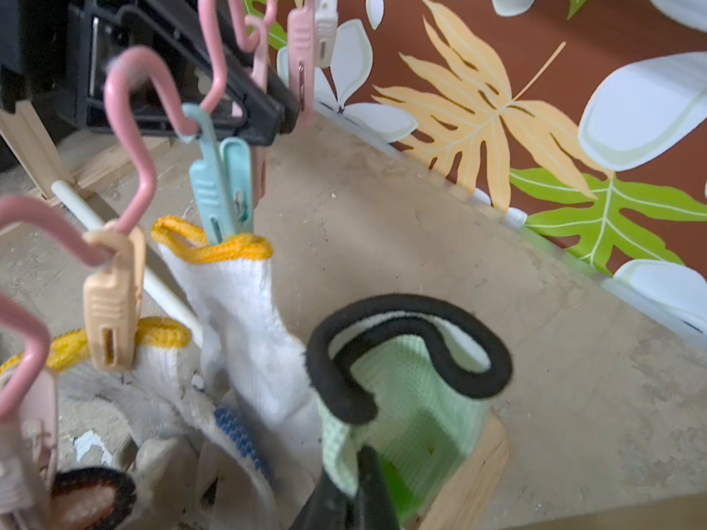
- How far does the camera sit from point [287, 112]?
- about 17.6 centimeters
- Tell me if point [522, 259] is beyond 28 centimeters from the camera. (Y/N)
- Y
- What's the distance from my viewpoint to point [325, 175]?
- about 43.0 centimeters
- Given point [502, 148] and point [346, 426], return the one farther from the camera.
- point [502, 148]
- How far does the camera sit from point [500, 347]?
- about 8.9 centimeters
